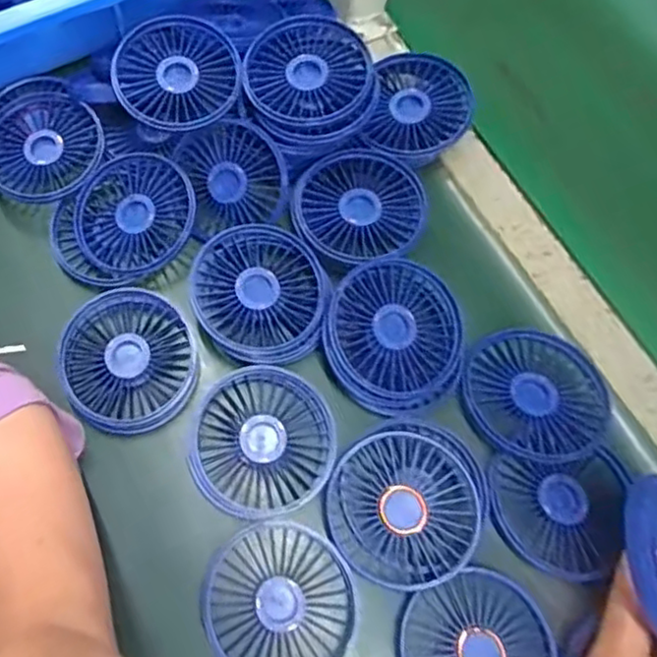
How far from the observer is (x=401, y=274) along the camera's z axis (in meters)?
0.432

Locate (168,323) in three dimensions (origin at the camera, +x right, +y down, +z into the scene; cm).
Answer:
(-10.8, -0.5, 42.2)

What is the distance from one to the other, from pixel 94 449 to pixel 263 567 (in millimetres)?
131

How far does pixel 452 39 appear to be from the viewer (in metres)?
0.542

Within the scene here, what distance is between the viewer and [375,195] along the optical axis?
451 millimetres

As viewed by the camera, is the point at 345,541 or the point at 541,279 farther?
the point at 541,279

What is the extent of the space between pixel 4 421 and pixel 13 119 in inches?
10.44

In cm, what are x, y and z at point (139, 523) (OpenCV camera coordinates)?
(-12.3, 12.4, 41.5)

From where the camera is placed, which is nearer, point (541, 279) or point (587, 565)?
point (587, 565)

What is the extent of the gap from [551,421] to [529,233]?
0.135 m

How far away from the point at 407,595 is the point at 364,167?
0.276 meters

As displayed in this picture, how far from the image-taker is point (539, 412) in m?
0.435

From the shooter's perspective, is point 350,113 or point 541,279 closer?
point 350,113

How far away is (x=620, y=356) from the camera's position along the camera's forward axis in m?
0.466

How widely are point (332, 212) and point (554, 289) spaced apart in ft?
0.533

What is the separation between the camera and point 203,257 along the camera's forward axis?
1.403 ft

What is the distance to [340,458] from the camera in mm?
406

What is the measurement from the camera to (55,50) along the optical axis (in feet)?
1.495

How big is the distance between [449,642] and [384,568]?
5.1 centimetres

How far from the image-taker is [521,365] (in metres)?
0.449

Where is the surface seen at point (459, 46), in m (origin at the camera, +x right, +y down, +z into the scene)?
(0.108, -0.239, 0.545)
